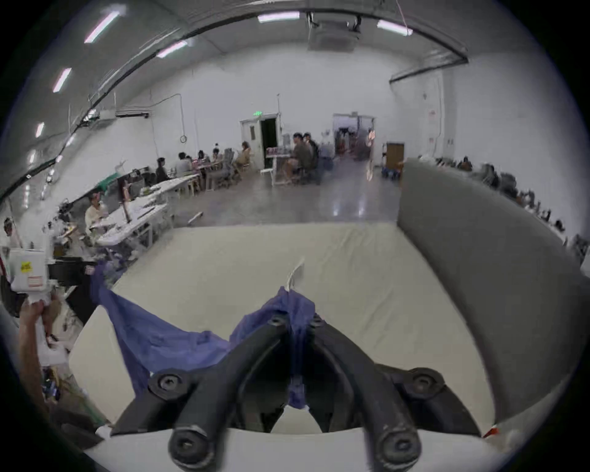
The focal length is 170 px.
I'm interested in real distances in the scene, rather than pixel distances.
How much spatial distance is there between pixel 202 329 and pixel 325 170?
18.844 feet

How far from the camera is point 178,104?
193.89 inches

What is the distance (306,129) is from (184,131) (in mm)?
5190

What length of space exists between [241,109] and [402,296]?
7.371 meters

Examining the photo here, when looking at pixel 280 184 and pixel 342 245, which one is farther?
pixel 280 184

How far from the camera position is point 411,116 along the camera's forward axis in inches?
198.11

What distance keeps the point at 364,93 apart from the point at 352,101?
66.4cm

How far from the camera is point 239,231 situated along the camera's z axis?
1244 millimetres

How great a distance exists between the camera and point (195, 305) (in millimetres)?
669

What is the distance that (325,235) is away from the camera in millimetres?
1122

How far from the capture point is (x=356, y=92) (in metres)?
4.865

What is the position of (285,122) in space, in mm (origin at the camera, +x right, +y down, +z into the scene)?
(-370, -4240, 5653)

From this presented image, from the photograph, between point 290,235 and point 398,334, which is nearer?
point 398,334

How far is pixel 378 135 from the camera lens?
5694 mm

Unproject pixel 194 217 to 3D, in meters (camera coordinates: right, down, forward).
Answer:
(-1.745, -0.331, 2.695)

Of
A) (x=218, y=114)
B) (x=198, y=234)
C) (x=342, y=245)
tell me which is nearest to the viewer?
(x=342, y=245)

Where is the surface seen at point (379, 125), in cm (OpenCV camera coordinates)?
(331.3, -434.7, 548.2)

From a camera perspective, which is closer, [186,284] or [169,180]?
[186,284]

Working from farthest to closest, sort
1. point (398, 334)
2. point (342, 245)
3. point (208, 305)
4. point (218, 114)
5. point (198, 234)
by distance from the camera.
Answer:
point (218, 114), point (198, 234), point (342, 245), point (208, 305), point (398, 334)

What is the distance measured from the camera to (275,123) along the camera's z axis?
569.1 centimetres

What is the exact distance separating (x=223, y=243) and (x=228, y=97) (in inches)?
275.79

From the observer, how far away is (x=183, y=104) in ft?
16.295

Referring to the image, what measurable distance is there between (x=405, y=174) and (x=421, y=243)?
491 mm
